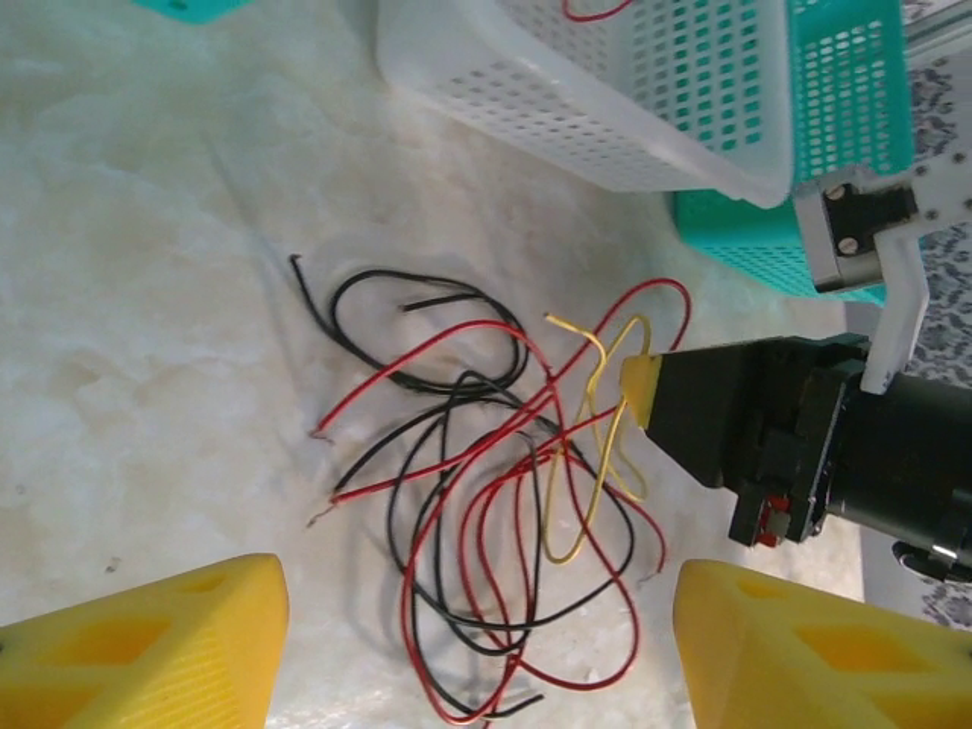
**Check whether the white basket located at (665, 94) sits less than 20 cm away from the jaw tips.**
no

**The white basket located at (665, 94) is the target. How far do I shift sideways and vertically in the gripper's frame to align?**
right 12.4 cm, up 6.3 cm

